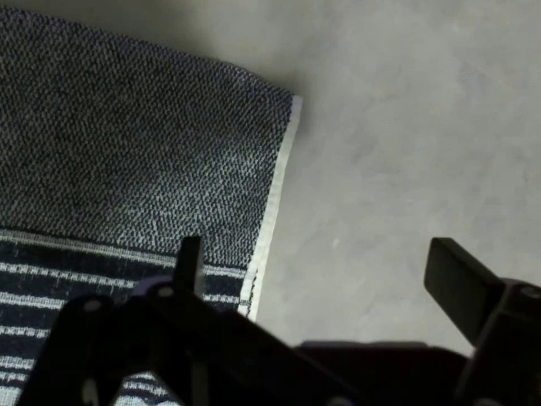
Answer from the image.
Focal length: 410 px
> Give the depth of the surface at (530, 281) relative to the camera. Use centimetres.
39.5
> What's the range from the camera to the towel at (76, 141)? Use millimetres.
246
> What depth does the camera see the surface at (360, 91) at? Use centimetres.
31.6
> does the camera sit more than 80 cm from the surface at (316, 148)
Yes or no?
no
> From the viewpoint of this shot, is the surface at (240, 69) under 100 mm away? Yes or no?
no
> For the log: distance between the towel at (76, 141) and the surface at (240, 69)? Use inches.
4.6
